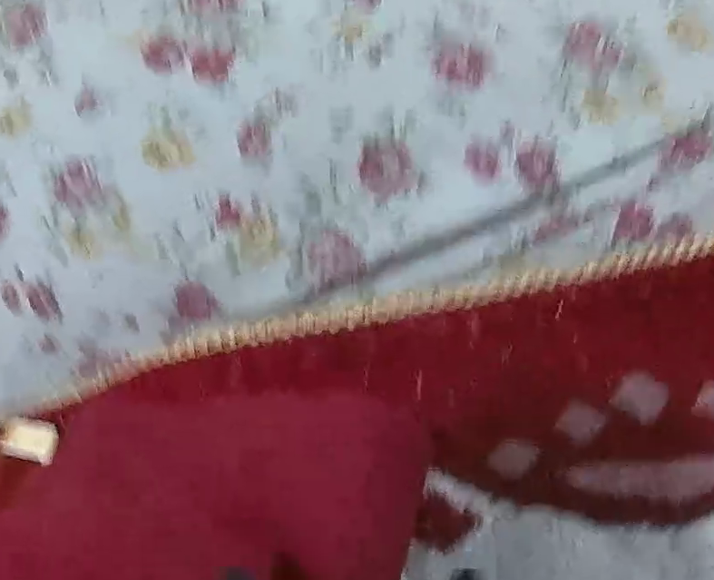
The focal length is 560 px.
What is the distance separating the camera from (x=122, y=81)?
0.839 feet

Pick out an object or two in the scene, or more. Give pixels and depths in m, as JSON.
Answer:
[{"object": "tag", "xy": [26, 439], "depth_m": 0.250}]

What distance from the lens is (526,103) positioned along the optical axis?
235 mm

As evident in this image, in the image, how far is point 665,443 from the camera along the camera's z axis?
0.557ft

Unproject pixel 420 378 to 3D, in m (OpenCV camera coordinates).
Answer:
(0.027, 0.036, 0.231)

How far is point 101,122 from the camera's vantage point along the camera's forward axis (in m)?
0.258

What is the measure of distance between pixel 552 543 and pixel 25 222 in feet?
0.965

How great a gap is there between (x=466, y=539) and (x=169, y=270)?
0.191m

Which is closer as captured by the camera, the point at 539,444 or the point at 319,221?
the point at 539,444

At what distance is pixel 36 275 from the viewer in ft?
0.902

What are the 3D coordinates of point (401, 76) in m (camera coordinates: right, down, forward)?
(0.020, -0.098, 0.241)

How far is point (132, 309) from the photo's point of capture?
278 millimetres

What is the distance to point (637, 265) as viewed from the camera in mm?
243

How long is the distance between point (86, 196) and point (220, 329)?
0.101 m

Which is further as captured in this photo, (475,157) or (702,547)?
(475,157)

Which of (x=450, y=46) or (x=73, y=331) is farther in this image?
(x=73, y=331)

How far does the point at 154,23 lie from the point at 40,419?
8.95 inches

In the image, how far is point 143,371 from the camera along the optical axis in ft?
0.918
